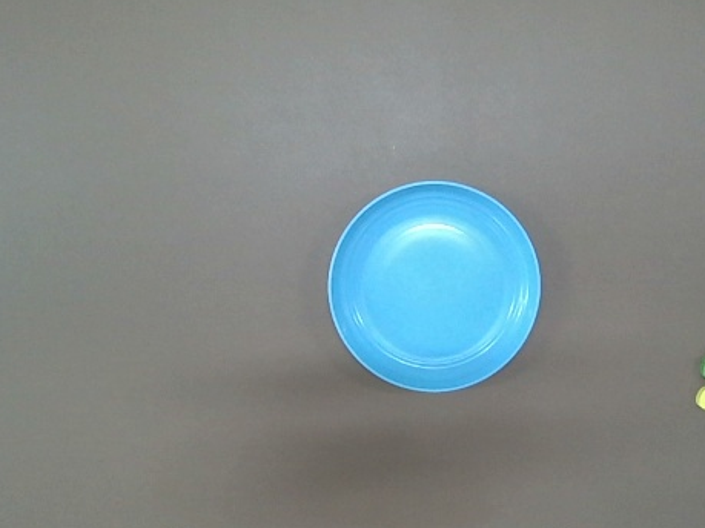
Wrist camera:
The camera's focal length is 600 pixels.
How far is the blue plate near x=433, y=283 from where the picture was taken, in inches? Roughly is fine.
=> That's 23 in.
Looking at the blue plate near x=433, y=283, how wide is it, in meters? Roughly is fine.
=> 0.20 m or so.
